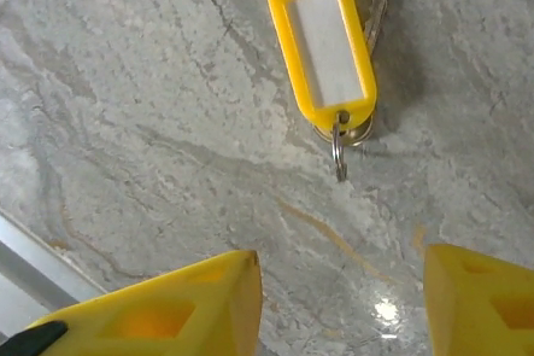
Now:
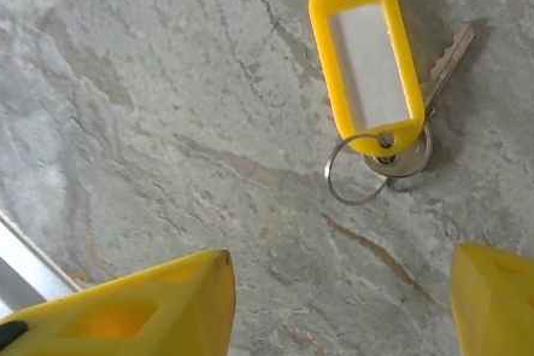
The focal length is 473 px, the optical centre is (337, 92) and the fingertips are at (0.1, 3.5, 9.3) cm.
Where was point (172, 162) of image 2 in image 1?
[137, 149]
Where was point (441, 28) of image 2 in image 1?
[383, 36]
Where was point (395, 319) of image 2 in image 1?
[337, 281]
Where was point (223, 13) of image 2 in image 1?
[178, 15]
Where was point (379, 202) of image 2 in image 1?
[323, 188]
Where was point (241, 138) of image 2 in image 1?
[199, 130]
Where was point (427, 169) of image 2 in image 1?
[366, 161]
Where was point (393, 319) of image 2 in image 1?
[335, 281]
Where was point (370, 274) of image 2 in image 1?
[315, 246]
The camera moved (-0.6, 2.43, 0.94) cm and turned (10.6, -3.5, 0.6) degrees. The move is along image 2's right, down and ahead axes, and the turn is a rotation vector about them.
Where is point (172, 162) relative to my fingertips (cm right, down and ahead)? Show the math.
In image 1: (137, 149)
Lens distortion: small
With the camera's turn undone = (137, 149) rotated by (-10.6, 3.5, -0.6) degrees = (164, 240)
Disparity in y = 240 − 162 = 78 px
Pixels from centre = 240 − 92 = 148 px
Depth = (focal length × move down − pixels from centre × move ahead) ÷ disparity = (473 × 2.43 − 148 × 0.94) ÷ 78 = (1149.39 − 139.12) ÷ 78 = 1010.27 ÷ 78 = 13.0 cm
Right of the camera = (x − centre x) × depth ÷ focal length = (172 − 337) × 13.0 ÷ 473 = -4.5 cm
Down from the camera = (y − centre y) × depth ÷ focal length = (162 − 92) × 13.0 ÷ 473 = 1.9 cm
Offset = (right, down, depth) − fingertips = (-4.5, 1.9, 13.0) − (0.1, 3.5, 9.3) = (-4.6, -1.6, 3.7) cm
Between the fingers? no
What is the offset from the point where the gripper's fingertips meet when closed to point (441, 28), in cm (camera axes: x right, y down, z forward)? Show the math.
In image 1: (383, 36)
Lens distortion: small
With the camera's turn undone = (383, 36) rotated by (-10.6, 3.5, -0.6) degrees = (412, 123)
Disparity in y = 123 − 28 = 95 px
Pixels from centre = 123 − 92 = 31 px
Depth = (focal length × move down − pixels from centre × move ahead) ÷ disparity = (473 × 2.43 − 31 × 0.94) ÷ 95 = (1149.39 − 29.14) ÷ 95 = 1120.25 ÷ 95 = 11.8 cm
Right of the camera = (x − centre x) × depth ÷ focal length = (441 − 337) × 11.8 ÷ 473 = 2.6 cm
Down from the camera = (y − centre y) × depth ÷ focal length = (28 − 92) × 11.8 ÷ 473 = -1.6 cm
Offset = (right, down, depth) − fingertips = (2.6, -1.6, 11.8) − (0.1, 3.5, 9.3) = (2.5, -5.1, 2.5) cm
Between the fingers? no
